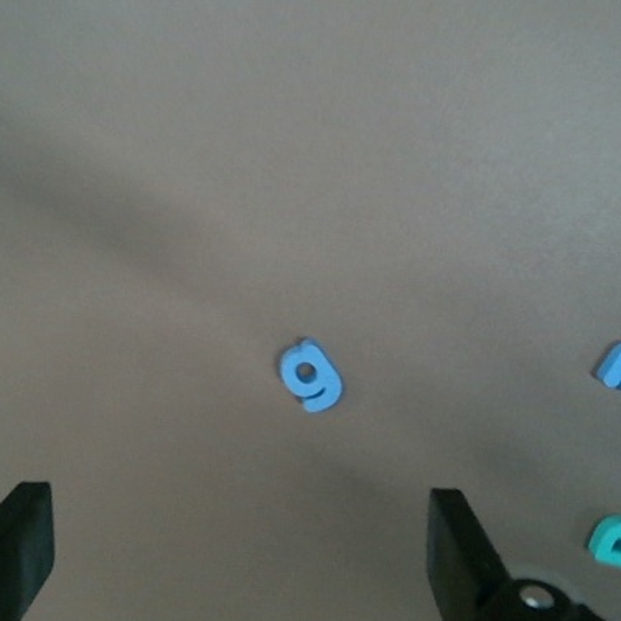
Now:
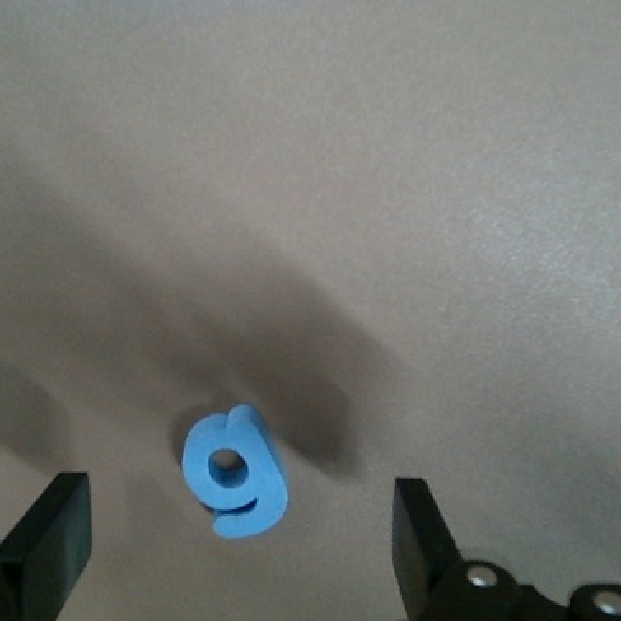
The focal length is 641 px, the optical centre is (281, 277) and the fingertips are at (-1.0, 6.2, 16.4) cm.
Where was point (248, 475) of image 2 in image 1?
[317, 377]
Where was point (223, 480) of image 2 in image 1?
[303, 380]
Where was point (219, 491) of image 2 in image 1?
[302, 386]
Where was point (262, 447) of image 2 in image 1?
[325, 361]
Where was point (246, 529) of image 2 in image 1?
[320, 406]
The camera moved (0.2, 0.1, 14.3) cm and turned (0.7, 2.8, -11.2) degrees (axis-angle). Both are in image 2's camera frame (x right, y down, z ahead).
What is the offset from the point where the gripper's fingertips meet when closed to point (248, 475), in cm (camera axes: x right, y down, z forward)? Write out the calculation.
Same point in image 1: (317, 377)
Lens distortion: small
Without the rotation = (317, 377) rotated by (-0.7, -2.8, 11.2) degrees = (265, 387)
Parallax in y = 387 - 475 = -88 px
Pixels from centre = 387 - 277 = 110 px
Depth = (focal length * move down - pixels from centre * move ahead) / parallax = (641 * 0.1 - 110 * 14.3) / (-88) = (64.1 - 1573) / (-88) = -1508.9 / (-88) = 17.1 cm
Right of the camera = (x - centre x) * depth / focal length = (248 - 281) * 17.1 / 641 = -0.9 cm
Down from the camera = (y - centre y) * depth / focal length = (475 - 277) * 17.1 / 641 = 5.3 cm
From the fingertips = (right, down, depth) - fingertips = (-0.9, 5.3, 17.1) - (-1.0, 6.2, 16.4) = (0.1, -0.9, 0.7) cm
Between the fingers? maybe
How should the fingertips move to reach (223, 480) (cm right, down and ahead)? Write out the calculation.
Same point in image 1: (303, 380)
Lens distortion: small
Without the rotation = (303, 380) rotated by (-0.7, -2.8, 11.2) degrees = (251, 387)
Parallax in y = 387 - 480 = -93 px
Pixels from centre = 387 - 277 = 110 px
Depth = (focal length * move down - pixels from centre * move ahead) / parallax = (641 * 0.1 - 110 * 14.3) / (-93) = (64.1 - 1573) / (-93) = -1508.9 / (-93) = 16.2 cm
Right of the camera = (x - centre x) * depth / focal length = (223 - 281) * 16.2 / 641 = -1.5 cm
Down from the camera = (y - centre y) * depth / focal length = (480 - 277) * 16.2 / 641 = 5.1 cm
From the fingertips = (right, down, depth) - fingertips = (-1.5, 5.1, 16.2) - (-1.0, 6.2, 16.4) = (-0.5, -1.1, -0.2) cm
Between the fingers? maybe
